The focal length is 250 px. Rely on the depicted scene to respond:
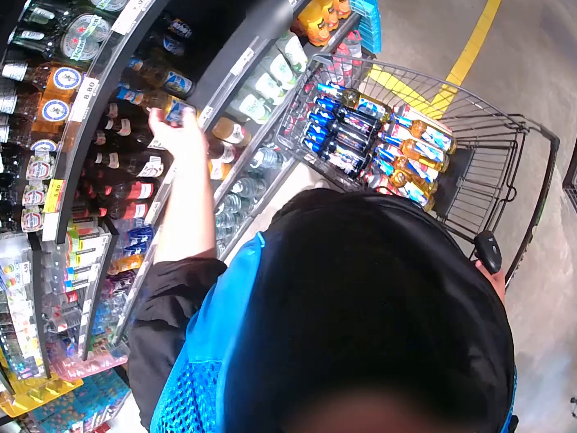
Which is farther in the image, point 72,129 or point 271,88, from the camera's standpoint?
point 271,88

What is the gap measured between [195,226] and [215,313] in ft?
0.768

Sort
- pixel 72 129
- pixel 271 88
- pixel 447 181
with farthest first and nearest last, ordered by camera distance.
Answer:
pixel 271 88
pixel 447 181
pixel 72 129

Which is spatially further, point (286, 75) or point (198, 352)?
point (286, 75)

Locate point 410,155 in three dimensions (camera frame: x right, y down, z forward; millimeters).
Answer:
(444, -220, 808)

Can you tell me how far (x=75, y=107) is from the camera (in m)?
0.312

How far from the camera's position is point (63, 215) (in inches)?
16.31

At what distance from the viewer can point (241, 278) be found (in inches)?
10.09

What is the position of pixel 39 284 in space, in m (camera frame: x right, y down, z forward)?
(-0.746, 0.207, 0.449)

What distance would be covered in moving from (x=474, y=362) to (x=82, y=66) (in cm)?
70.4

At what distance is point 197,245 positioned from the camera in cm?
40.9

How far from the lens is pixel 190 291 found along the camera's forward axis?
0.851ft

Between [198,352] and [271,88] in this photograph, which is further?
[271,88]

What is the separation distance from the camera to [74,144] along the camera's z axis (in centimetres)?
35.7

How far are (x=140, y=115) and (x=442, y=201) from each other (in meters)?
0.986

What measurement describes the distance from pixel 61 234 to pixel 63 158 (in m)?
0.195

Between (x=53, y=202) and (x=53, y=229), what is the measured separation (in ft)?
0.269

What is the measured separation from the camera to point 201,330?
19.7 centimetres

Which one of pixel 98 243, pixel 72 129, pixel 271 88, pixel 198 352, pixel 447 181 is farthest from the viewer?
pixel 271 88

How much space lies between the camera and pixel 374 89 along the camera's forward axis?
1.736 metres

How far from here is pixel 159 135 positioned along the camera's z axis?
1.421ft

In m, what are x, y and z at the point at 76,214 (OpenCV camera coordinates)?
(-0.621, -0.008, 0.546)

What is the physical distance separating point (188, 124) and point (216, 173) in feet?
1.771
